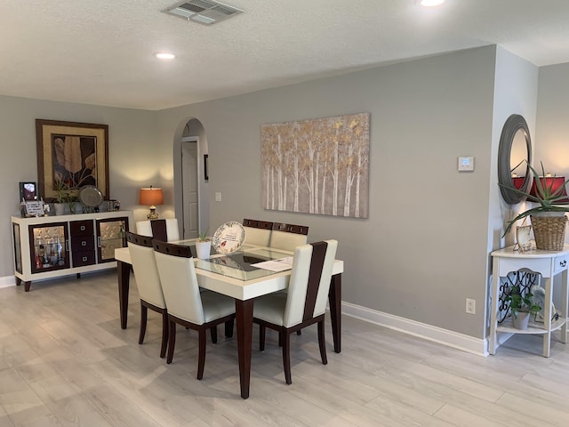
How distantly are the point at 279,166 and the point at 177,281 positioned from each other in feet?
7.02

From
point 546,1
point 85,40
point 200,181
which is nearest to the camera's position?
point 546,1

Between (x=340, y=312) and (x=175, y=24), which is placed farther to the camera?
(x=340, y=312)

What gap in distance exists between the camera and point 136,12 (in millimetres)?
2469

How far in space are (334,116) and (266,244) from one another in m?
1.39

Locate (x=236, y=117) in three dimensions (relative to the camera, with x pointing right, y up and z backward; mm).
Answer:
(-590, 1164, -5199)

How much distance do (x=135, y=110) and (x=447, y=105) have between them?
4.62 metres

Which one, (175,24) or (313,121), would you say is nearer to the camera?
(175,24)

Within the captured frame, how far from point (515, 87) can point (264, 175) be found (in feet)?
8.54

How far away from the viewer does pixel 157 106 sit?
612cm

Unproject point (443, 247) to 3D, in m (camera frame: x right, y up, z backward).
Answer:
(1.31, -0.28, -3.51)

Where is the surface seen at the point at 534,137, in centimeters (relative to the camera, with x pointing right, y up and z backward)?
(229, 69, -390)

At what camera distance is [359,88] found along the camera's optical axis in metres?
3.95

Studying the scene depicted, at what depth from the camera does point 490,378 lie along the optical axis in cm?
296

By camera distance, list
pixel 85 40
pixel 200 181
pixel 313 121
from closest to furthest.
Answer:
pixel 85 40
pixel 313 121
pixel 200 181

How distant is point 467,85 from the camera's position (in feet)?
10.8

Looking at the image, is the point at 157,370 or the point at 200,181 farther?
the point at 200,181

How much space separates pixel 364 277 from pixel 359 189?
842 mm

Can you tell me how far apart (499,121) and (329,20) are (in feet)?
5.21

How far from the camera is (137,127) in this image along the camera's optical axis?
6375 millimetres

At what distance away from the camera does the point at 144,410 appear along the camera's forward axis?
2566 mm

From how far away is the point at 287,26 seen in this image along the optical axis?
271cm

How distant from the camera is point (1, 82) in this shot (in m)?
4.41
